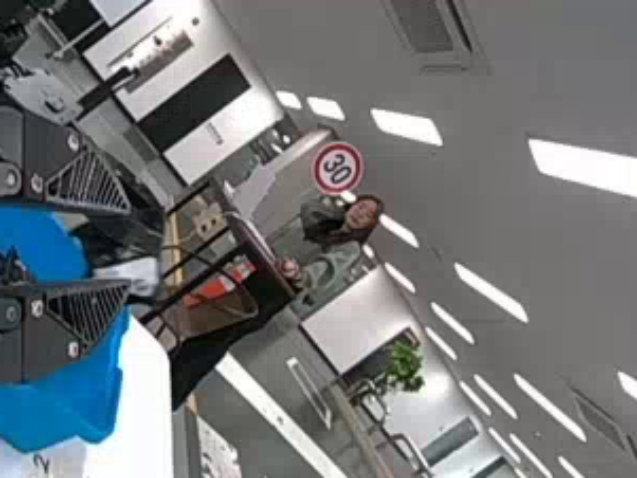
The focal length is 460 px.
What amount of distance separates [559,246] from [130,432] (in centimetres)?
367.5

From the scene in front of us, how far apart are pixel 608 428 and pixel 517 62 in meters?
4.081

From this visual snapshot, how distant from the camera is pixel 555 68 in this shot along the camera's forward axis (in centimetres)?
253.5

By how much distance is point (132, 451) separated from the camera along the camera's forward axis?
0.539 metres

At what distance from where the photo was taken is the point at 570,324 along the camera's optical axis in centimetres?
424.5

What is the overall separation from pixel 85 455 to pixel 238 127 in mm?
7140

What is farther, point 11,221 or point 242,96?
point 242,96

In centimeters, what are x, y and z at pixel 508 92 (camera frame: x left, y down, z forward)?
(-116.8, -91.3, 297.5)

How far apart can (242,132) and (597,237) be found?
17.596 ft

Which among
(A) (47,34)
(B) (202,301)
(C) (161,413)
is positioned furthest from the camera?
(A) (47,34)

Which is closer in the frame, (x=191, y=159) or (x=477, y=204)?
(x=477, y=204)

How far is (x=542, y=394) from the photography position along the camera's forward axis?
5915 mm

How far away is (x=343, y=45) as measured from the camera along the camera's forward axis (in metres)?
4.489

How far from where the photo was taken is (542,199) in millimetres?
3418

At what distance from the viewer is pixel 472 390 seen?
7728mm

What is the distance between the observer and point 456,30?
2.962 metres

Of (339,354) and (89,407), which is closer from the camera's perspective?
(89,407)

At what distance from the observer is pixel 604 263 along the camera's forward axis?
10.850ft

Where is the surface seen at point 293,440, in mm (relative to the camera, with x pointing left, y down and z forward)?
(248, 1894, 4265)

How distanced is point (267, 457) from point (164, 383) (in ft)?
9.665

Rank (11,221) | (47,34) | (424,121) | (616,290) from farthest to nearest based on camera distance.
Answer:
(47,34)
(424,121)
(616,290)
(11,221)

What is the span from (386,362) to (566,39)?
6196mm

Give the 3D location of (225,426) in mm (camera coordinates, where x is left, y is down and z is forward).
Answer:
(634, 1266, 3032)
